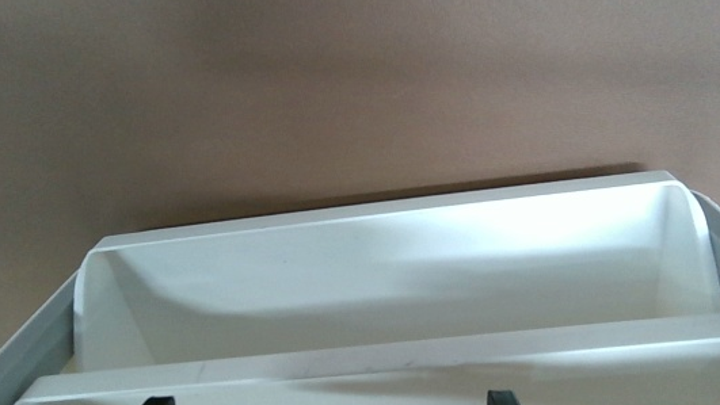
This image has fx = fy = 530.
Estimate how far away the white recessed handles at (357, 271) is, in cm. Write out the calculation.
Real size ≈ 25.7 cm
Endpoints: (75, 298), (709, 239)
Apparent size = √((709 - 75)² + (298 - 239)²) = 637 px
Depth = focal length · real size / apparent size = 530 · 25.7 / 637 = 21.4 cm
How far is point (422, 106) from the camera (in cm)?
21.8
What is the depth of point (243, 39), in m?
0.208
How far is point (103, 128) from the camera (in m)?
0.229
